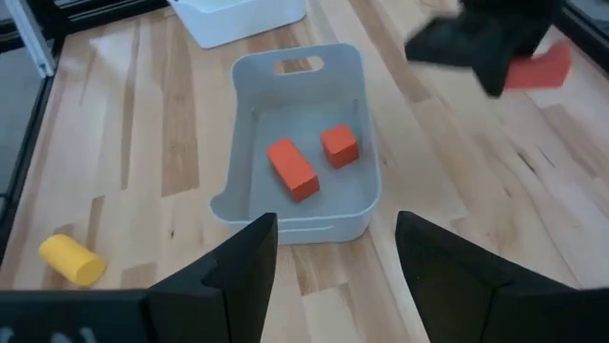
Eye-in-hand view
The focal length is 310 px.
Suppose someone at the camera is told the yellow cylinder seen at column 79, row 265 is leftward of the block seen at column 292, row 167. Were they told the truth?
yes
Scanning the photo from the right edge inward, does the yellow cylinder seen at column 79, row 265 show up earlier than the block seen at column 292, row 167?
no
